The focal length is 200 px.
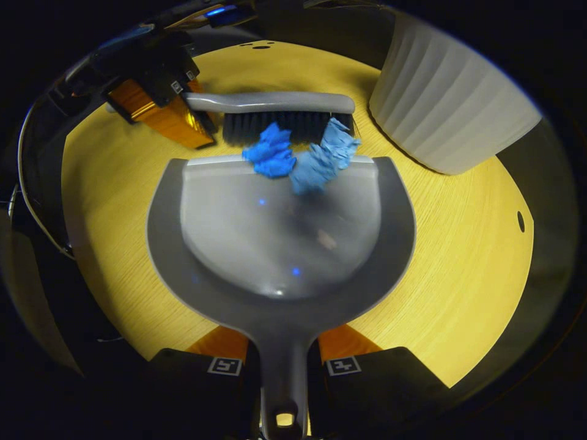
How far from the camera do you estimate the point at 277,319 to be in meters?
0.11

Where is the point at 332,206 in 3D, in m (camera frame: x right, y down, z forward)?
(0.033, -0.013, 0.164)

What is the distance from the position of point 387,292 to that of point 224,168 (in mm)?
173

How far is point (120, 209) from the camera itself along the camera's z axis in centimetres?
15.6

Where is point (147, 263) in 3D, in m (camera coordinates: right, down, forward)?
(-0.136, 0.046, 0.141)

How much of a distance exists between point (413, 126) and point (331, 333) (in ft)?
0.71

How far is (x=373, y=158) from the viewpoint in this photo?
0.18 metres

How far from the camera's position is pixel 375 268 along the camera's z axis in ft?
0.45

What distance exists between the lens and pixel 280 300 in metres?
0.14

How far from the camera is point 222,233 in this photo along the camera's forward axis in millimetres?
153

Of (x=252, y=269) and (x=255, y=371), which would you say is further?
(x=252, y=269)

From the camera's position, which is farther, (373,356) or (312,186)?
(312,186)

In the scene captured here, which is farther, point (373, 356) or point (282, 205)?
point (282, 205)

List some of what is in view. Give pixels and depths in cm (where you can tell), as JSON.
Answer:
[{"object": "white ribbed garbage bin", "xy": [451, 104]}, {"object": "grey dustpan", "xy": [279, 244], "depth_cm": 15.3}, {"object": "broom", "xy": [279, 104], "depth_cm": 13.0}]

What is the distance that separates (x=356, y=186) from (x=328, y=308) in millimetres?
120

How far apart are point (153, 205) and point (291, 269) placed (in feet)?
0.41

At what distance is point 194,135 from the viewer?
0.15m

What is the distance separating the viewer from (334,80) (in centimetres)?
24.6
